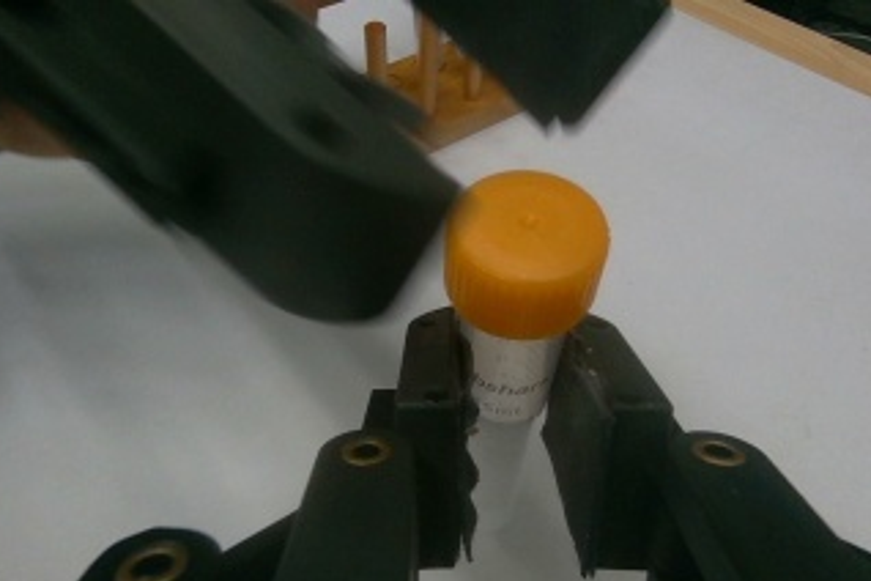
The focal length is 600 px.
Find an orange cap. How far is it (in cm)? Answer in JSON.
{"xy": [527, 239], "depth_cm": 5.9}
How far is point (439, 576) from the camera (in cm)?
19.3
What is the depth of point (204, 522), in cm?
20.1
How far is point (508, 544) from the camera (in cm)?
20.0
